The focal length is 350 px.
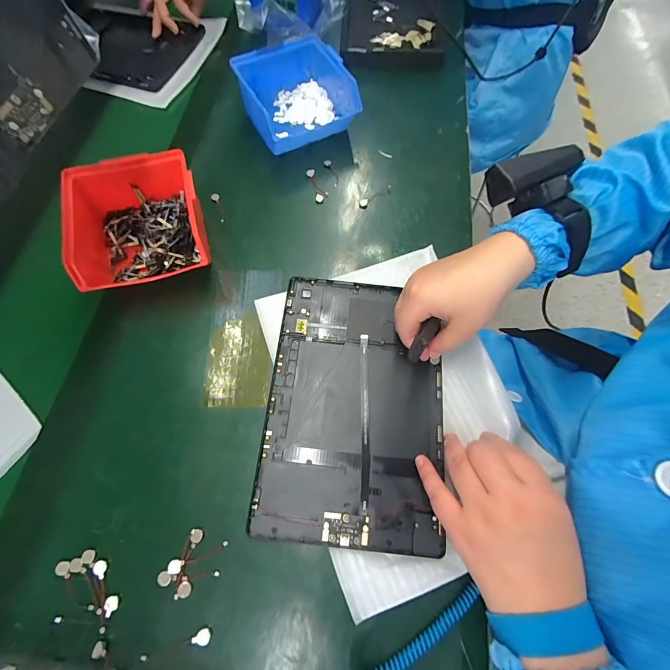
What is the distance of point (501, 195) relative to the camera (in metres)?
0.289

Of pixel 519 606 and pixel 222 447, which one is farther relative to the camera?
pixel 222 447

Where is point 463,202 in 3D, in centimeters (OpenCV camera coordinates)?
(15.2, -15.7, 41.0)

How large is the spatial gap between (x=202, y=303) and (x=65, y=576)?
0.814 ft

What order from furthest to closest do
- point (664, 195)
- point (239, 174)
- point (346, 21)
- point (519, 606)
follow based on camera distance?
point (346, 21) > point (239, 174) > point (664, 195) > point (519, 606)

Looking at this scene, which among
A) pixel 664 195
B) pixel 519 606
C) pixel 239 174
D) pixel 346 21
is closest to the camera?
pixel 519 606

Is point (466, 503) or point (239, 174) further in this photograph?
point (239, 174)

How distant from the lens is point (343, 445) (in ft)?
0.984

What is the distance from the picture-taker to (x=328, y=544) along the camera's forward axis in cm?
27.0

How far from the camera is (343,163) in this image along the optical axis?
445mm

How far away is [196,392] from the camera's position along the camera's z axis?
324 millimetres

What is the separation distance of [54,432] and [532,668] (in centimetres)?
39.6

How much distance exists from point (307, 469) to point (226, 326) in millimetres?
161

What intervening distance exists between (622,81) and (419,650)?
2.037 metres

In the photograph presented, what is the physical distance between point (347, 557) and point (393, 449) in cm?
9.0

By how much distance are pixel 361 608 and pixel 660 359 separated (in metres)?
0.283

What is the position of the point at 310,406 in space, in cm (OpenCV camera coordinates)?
(-2.2, 6.5, 31.3)

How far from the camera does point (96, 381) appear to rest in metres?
0.332

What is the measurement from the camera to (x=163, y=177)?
376mm

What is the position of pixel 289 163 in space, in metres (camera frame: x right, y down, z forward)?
(-0.059, -0.219, 0.443)

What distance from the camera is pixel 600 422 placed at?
0.817 feet

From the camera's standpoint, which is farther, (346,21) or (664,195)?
(346,21)

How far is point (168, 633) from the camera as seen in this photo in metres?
0.255
